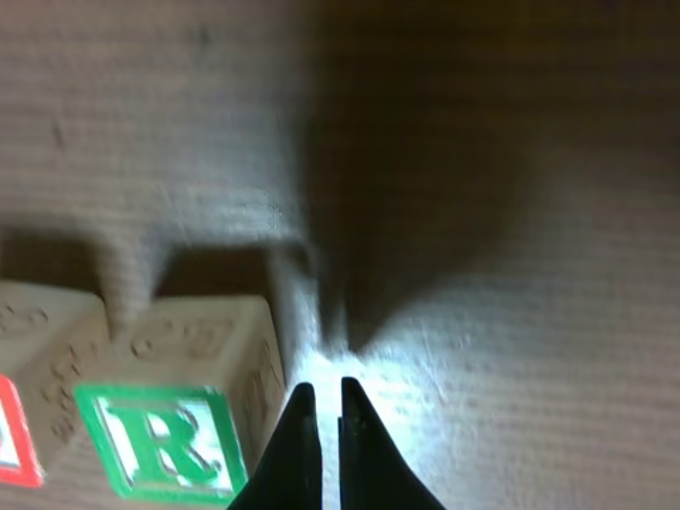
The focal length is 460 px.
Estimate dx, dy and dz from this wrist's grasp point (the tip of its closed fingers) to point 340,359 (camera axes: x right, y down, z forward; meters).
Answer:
(0.005, -0.010, 0.012)

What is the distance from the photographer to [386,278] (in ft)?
0.320

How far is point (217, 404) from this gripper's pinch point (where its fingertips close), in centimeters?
2.4

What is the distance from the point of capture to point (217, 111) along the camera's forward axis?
8.7 centimetres

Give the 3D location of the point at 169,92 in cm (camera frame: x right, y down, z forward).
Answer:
(-3.3, -3.1, 8.6)

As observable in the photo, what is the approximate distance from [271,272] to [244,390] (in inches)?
1.02

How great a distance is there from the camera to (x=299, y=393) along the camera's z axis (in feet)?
0.283

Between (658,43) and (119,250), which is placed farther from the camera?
(119,250)

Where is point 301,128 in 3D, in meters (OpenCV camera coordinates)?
(-0.007, -0.024, 0.087)

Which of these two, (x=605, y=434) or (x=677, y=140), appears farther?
(x=605, y=434)

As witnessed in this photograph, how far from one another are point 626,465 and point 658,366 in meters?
0.028

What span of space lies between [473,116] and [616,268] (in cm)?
4.1

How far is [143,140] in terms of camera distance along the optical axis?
9.1 cm

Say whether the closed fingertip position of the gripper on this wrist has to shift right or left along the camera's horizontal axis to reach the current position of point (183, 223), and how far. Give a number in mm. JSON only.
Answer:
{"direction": "left", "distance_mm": 28}

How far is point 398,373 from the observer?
10.7 cm

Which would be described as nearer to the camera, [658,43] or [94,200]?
[658,43]

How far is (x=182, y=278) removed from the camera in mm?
103

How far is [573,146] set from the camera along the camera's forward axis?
0.272ft

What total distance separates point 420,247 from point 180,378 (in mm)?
52

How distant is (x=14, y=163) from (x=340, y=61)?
7.4 centimetres

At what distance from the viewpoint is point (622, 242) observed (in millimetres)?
89

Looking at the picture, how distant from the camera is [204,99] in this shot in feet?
0.283

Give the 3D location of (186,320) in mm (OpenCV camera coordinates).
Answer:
(-33, 14, 96)

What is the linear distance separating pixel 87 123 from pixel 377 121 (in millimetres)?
59

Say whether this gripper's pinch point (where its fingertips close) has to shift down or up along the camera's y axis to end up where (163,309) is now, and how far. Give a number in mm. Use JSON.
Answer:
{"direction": "up", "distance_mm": 22}
